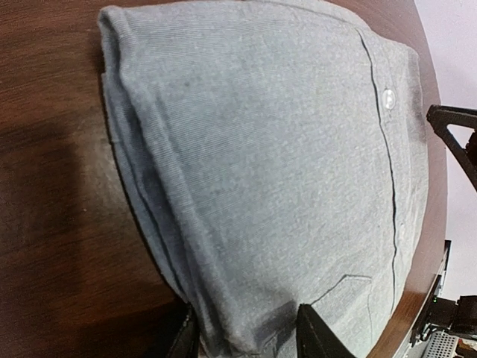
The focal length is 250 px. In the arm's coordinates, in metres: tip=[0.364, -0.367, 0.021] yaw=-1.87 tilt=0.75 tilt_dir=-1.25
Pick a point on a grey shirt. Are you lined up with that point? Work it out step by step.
Grey shirt: at (267, 122)
Going straight down, the gripper lands at: (247, 316)
Offset right in the image ≈ 0.002 m
Offset up in the image ≈ 0.076 m
Image right, in the arm's axes = (cos(yaw), sin(yaw)) = (cos(-1.87), sin(-1.87)) = (-0.295, -0.956)
Image up, in the arm's axes = (-sin(yaw), cos(yaw)) = (0.956, -0.295)
Move = offset right × image right + offset up × image up = 0.002 × (-0.295, -0.956) + 0.076 × (0.956, -0.295) = (0.072, -0.024) m
New position = tip + move = (0.364, -0.367) + (0.072, -0.024) = (0.436, -0.391) m
Distance to move = √(0.072² + (-0.024)²) = 0.076 m
Lined up (within 0.02 m)? 0.076 ≥ 0.02, so no
